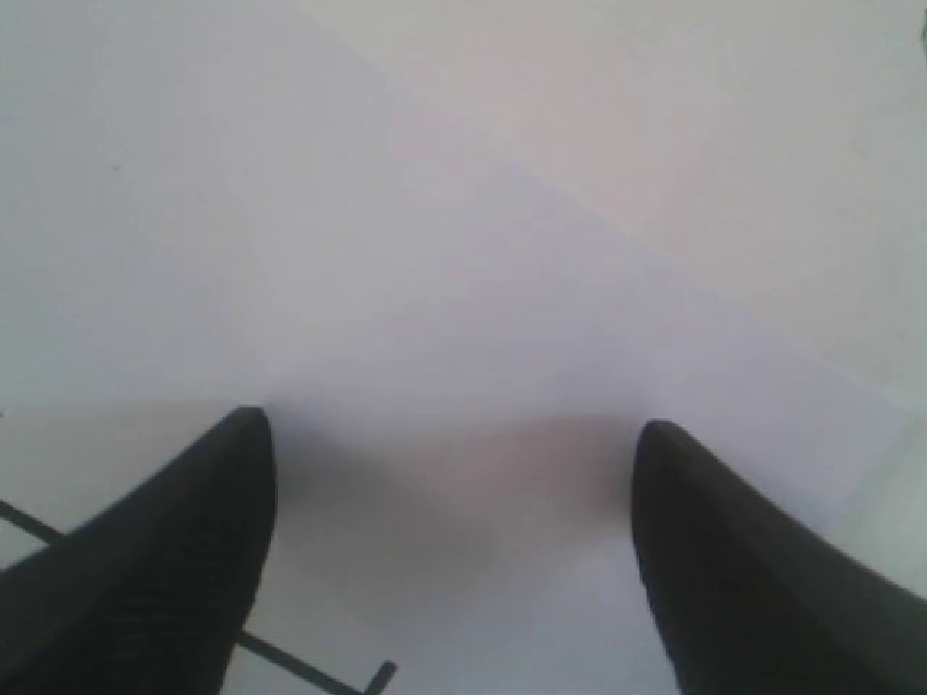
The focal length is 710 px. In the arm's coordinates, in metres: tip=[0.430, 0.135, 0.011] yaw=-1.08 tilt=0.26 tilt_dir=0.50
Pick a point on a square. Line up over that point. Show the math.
Square: pixel (288, 659)
Going straight down, the gripper lands at: (457, 494)
Error right in the picture ≈ -0.030 m
Error up in the picture ≈ -0.031 m
Picture right, in the arm's axes = (cos(yaw), sin(yaw)) = (cos(-1.08), sin(-1.08)) = (0.471, -0.882)
Picture up, in the arm's axes = (-sin(yaw), cos(yaw)) = (0.882, 0.471)
Move = error right · picture right + error up · picture up = -0.030 · (0.471, -0.882) + (-0.031) · (0.882, 0.471) = (-0.041, 0.012) m
Goal = tip + move = (0.430, 0.135) + (-0.041, 0.012) = (0.389, 0.147) m
Length of the move = √((-0.041)² + 0.012²) = 0.043 m
Lined up before the move (within 0.02 m)? 0.043 ≥ 0.02, so no
